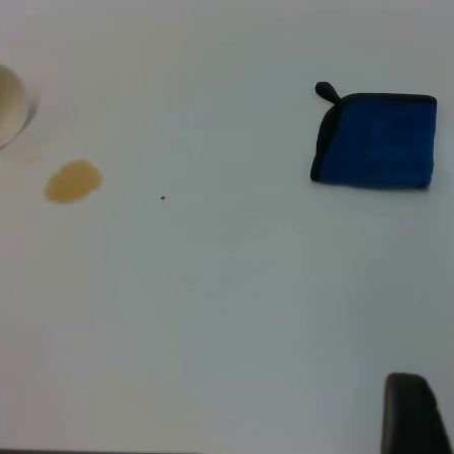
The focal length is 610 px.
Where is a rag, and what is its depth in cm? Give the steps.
Location: (377, 139)
Edge pixels: (318, 133), (433, 141)
Size in the image = sqrt((433 - 318)^2 + (141 - 133)^2) = 115 px
Actual size ≈ 11.2 cm
Distance from the camera = focal length * actual size / size in the image = 610 * 11.2 / 115 = 59.4 cm
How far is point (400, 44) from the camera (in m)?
0.691
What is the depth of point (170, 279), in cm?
55.0
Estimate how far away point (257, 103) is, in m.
0.659
